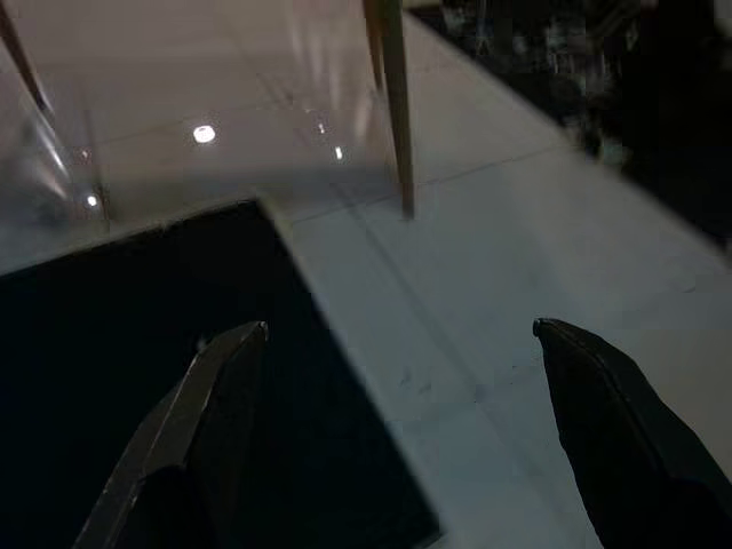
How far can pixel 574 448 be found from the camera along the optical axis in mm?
93

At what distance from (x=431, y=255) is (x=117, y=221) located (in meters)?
0.74

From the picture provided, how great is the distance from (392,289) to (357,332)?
0.13 meters

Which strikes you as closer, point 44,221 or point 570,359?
point 570,359

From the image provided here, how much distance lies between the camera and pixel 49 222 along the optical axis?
3.547ft

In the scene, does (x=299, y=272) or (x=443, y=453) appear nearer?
(x=443, y=453)

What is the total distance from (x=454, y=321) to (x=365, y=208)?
37.5 centimetres

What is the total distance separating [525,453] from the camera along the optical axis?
0.80m

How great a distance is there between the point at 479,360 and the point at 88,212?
0.96m

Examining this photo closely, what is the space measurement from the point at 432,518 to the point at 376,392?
22.3 cm

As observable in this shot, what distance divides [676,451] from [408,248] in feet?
3.29

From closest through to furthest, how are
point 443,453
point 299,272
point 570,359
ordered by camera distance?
point 570,359, point 443,453, point 299,272

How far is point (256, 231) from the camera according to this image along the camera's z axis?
107.7 centimetres

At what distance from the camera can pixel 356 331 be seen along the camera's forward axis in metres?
0.92

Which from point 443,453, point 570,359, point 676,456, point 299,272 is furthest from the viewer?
point 299,272

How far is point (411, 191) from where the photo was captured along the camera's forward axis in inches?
42.85

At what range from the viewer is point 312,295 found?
0.97 m

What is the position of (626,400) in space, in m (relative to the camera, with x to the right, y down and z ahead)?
(0.043, 0.022, 0.076)

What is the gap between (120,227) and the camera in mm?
1076

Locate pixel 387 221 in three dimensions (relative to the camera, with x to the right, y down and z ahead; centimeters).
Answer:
(5.0, -11.6, 112.2)

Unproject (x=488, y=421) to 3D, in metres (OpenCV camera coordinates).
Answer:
(0.219, 0.272, 0.827)

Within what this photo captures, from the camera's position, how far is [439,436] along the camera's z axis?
2.665ft

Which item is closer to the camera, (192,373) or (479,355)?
(192,373)
